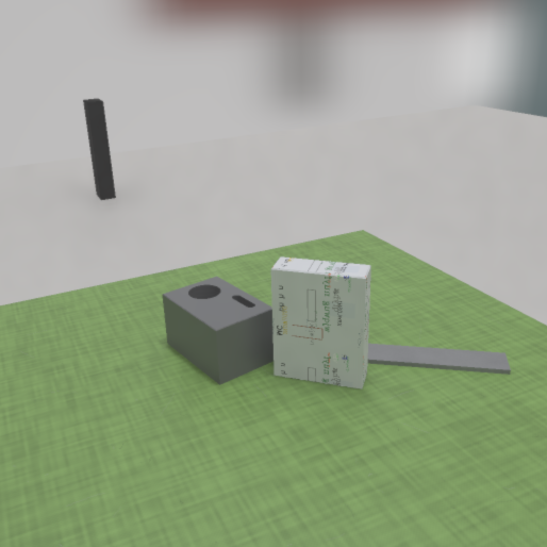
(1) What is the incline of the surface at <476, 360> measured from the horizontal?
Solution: 0 deg
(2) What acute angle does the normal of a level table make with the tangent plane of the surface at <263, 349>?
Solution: 0 deg
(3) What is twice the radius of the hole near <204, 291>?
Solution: 2.3 centimetres
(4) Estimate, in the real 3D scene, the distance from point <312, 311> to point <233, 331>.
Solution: 5.2 centimetres
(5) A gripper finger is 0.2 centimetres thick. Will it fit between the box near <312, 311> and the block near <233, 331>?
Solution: yep
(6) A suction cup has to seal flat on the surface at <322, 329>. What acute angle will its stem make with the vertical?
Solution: 90 deg
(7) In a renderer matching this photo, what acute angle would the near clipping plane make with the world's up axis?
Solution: 24 deg
